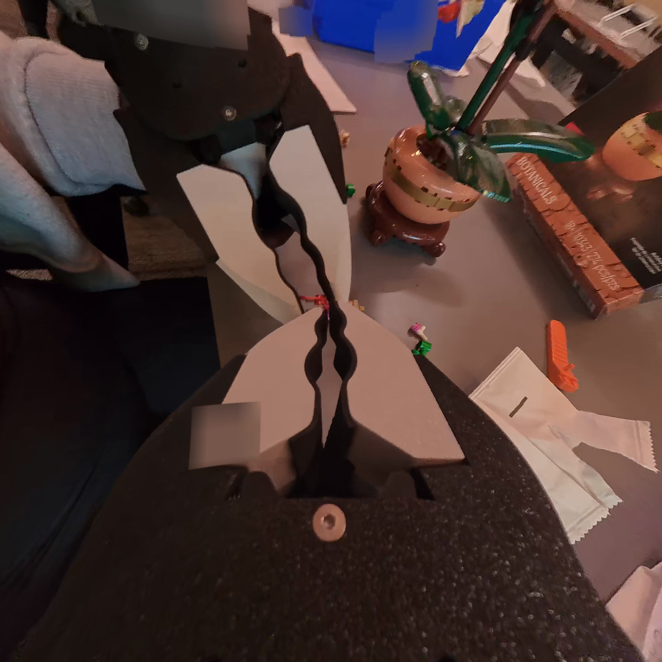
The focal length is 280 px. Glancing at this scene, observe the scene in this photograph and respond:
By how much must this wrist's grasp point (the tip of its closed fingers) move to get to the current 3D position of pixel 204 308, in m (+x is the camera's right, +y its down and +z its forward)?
(-0.145, -0.015, 0.177)

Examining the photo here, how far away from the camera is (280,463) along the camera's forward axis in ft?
0.219

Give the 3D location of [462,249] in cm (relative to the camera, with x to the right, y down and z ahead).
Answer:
(13.4, -8.3, 28.2)

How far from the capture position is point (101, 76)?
17.1 centimetres

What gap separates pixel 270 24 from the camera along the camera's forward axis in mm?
125

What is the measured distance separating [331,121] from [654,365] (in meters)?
0.377

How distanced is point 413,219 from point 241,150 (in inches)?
5.55

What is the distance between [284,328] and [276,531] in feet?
0.227

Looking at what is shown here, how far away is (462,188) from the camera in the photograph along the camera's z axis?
199mm

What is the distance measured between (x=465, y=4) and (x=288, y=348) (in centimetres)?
20.0

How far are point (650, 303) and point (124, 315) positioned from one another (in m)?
0.588

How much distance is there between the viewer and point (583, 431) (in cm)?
17.1

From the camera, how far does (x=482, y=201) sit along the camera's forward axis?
33.2 centimetres

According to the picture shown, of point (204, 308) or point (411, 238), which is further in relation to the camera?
point (204, 308)

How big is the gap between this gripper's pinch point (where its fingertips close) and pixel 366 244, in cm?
13.2

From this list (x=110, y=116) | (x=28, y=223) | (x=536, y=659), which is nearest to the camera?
(x=536, y=659)

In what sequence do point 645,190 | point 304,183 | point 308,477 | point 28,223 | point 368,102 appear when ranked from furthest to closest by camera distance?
point 368,102, point 645,190, point 28,223, point 308,477, point 304,183

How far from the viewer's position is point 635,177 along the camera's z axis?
23.8cm

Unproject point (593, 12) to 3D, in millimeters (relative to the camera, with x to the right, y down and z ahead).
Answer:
(1408, -1707, 1489)

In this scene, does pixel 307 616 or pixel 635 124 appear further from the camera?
pixel 635 124

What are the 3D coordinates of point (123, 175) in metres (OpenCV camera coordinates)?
(-0.154, -0.116, 0.207)

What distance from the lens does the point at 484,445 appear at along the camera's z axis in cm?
6.7

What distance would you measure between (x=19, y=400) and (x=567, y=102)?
38.03 inches

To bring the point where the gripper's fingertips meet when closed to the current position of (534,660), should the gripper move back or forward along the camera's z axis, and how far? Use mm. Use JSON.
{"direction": "back", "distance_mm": 107}

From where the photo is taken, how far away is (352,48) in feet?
1.412

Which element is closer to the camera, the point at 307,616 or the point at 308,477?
the point at 307,616

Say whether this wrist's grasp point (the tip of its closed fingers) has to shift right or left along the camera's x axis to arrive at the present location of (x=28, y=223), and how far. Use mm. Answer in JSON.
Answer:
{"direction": "left", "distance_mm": 226}
